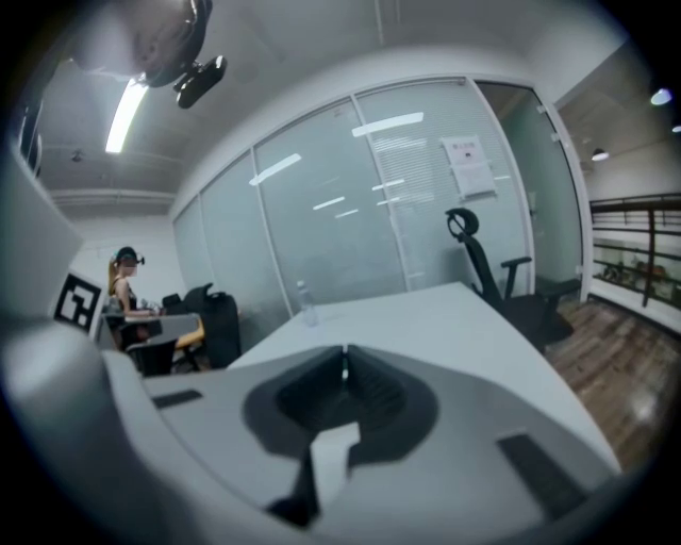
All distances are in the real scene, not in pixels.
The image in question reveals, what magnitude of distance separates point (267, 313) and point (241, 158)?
69.45 inches

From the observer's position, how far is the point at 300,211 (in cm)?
128.6

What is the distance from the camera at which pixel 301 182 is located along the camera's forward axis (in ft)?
4.068

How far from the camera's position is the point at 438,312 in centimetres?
56.7

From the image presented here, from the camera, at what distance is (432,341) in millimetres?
424

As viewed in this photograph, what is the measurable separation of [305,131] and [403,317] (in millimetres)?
1634

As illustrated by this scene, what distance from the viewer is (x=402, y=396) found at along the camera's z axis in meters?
0.057

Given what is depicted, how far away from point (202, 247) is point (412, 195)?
257.9 centimetres

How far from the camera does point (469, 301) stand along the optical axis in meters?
0.554

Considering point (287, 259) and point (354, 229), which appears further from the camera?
point (287, 259)

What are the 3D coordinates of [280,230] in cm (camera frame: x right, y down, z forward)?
(-58.7, -34.6, 137.0)

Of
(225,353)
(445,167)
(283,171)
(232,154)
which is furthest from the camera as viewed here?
(232,154)

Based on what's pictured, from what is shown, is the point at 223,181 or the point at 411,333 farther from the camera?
the point at 223,181

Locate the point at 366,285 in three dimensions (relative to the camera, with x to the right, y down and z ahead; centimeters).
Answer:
(16.9, 13.5, 123.9)

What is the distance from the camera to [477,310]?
0.477m

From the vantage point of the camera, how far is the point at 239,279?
1.635m

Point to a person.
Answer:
(122, 286)

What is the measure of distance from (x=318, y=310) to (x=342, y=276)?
0.383 meters
